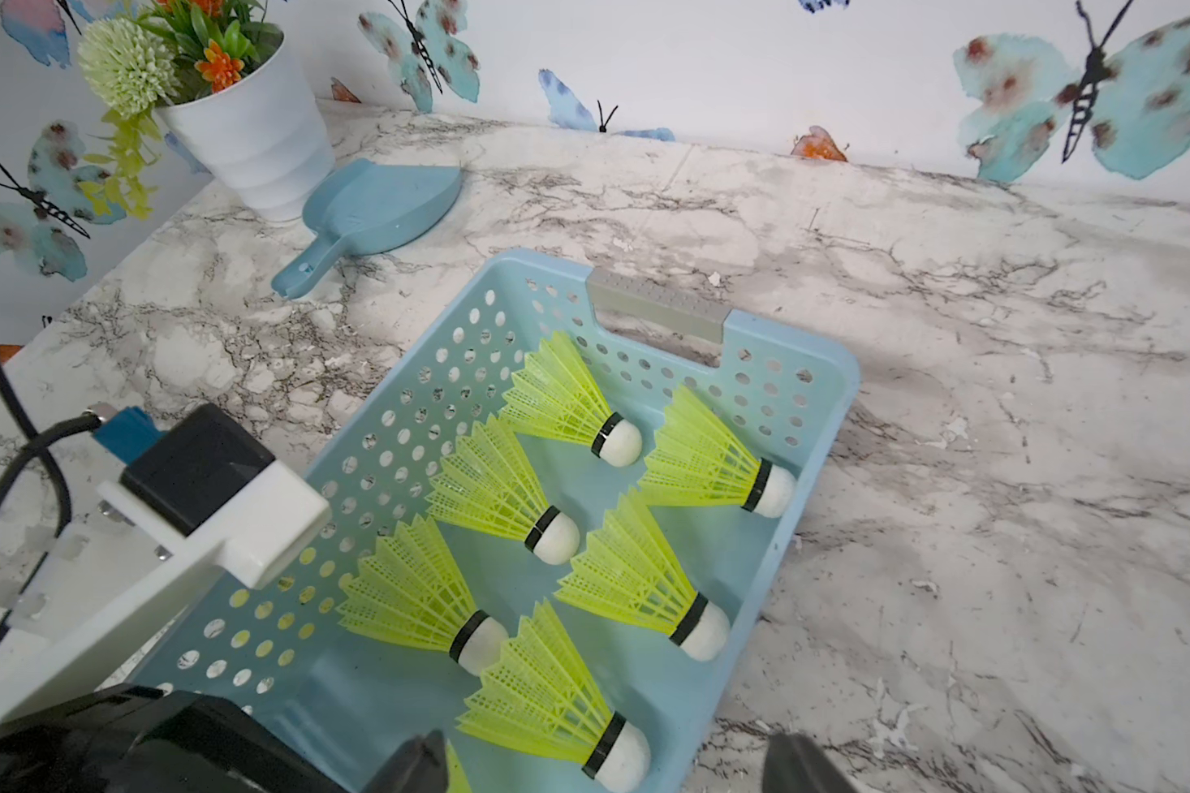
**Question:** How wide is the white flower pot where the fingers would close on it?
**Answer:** 10.8 cm

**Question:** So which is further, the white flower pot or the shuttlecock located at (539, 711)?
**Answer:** The white flower pot

